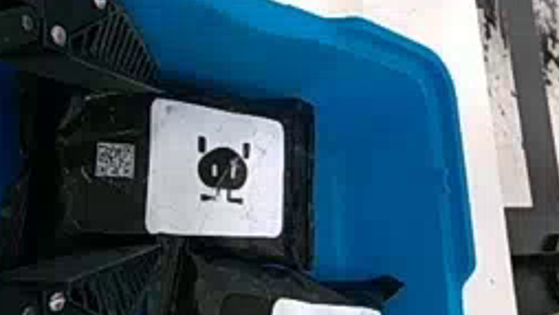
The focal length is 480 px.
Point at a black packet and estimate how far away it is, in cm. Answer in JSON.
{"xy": [227, 194], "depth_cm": 20.4}
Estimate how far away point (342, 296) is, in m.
0.224
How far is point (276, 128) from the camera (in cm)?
22.4
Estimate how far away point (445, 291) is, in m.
0.241
